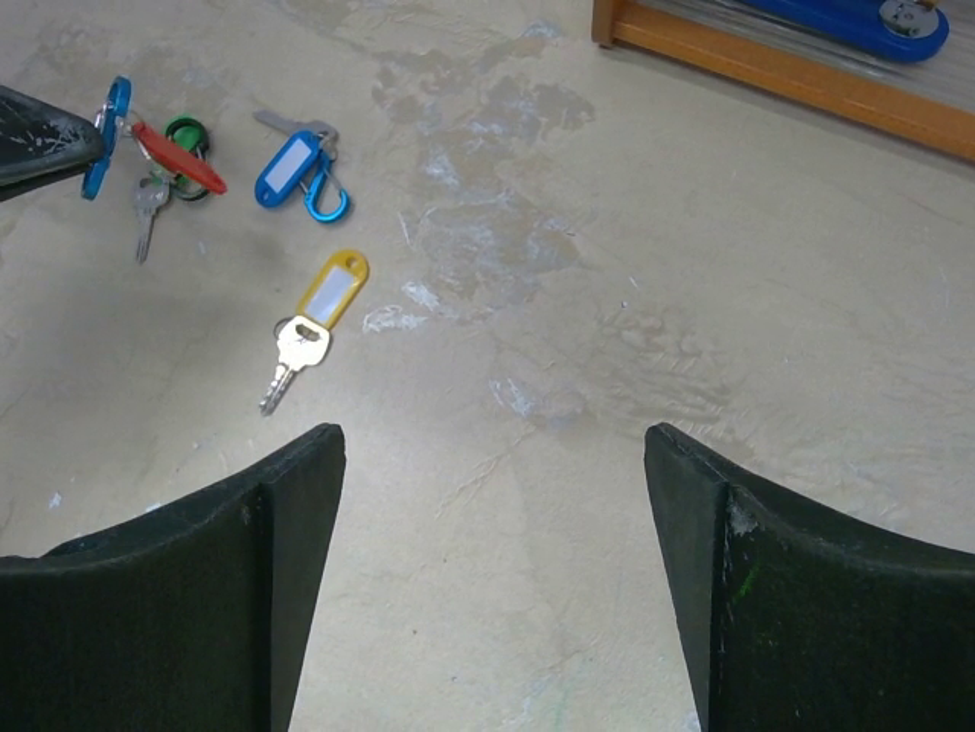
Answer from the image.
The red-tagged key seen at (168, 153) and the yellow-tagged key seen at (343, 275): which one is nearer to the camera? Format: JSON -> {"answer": "red-tagged key"}
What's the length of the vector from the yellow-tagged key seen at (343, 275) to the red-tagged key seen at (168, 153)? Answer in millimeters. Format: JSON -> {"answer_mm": 96}
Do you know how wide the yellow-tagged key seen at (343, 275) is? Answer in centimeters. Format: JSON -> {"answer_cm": 2.3}
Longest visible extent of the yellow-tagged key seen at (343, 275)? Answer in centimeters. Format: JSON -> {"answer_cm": 4.3}
